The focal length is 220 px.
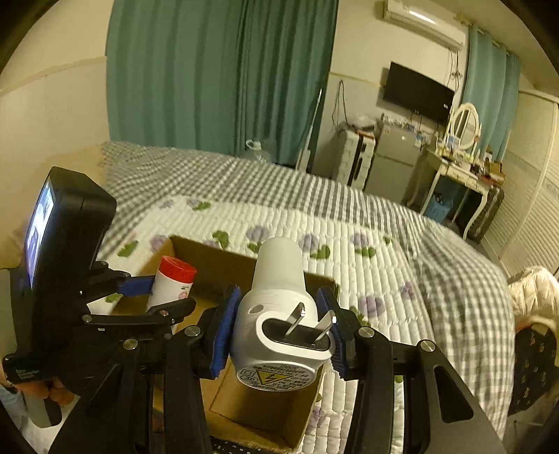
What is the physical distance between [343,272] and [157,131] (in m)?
1.366

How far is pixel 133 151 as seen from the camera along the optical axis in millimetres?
652

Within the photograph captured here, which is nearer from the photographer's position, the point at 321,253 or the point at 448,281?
the point at 448,281

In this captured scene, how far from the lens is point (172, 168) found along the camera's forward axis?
55.6 cm

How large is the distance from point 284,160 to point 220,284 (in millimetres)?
2224

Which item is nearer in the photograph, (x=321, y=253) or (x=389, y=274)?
(x=389, y=274)

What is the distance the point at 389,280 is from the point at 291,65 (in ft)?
7.182

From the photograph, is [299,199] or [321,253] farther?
[299,199]

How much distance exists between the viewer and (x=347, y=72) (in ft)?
5.131

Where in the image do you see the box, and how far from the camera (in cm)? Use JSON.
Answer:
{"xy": [273, 419], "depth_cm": 17.9}

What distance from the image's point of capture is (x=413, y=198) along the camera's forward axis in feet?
6.398

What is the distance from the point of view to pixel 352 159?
1697mm

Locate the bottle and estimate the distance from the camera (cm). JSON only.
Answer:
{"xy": [173, 281], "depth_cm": 17.1}

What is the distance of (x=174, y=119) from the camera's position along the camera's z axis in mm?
1204

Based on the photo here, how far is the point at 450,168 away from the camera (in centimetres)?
140.1

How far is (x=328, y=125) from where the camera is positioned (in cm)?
194.2

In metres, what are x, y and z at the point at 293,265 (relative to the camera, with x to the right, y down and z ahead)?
(0.009, 0.018, 0.125)

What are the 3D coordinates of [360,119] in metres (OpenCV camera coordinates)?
(0.701, -0.994, 1.583)

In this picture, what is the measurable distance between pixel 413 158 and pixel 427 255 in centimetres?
167.5
